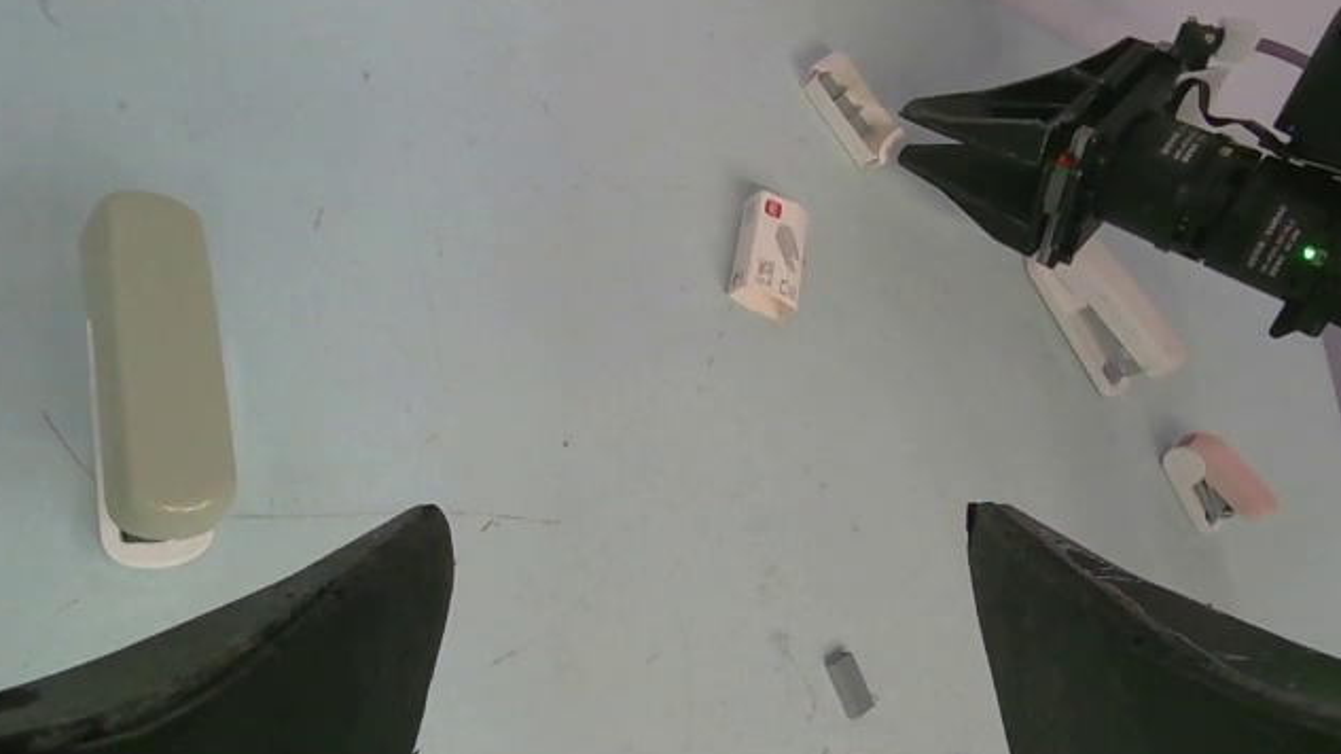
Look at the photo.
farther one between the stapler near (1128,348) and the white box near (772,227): the stapler
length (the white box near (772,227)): 58 mm
